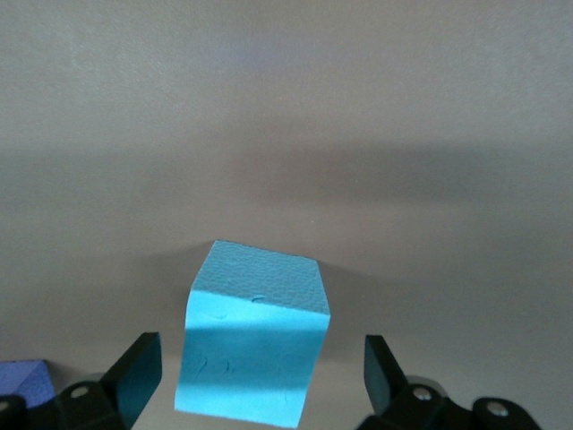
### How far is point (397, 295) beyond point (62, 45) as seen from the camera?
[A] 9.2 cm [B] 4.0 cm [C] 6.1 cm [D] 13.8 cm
B

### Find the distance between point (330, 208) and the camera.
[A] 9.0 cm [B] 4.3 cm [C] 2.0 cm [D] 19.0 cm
D

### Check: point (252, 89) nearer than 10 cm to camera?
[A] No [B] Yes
A

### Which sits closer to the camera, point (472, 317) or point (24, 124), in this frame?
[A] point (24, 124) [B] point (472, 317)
A

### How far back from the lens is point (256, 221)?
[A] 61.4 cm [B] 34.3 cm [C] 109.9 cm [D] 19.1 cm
D

